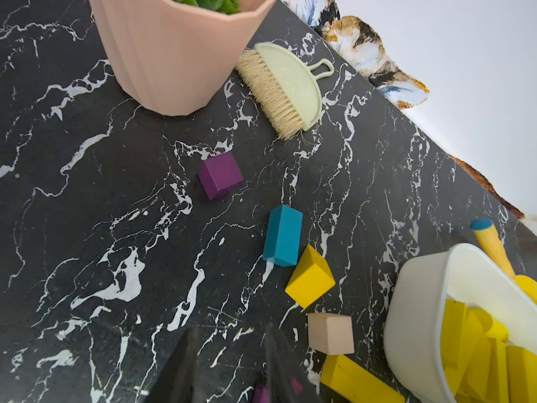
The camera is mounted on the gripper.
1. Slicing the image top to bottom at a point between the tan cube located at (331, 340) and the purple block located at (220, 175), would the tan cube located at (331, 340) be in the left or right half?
Right.
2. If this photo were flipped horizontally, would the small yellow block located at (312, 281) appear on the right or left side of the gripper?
Left.
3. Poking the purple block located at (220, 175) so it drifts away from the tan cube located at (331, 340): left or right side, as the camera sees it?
Right.
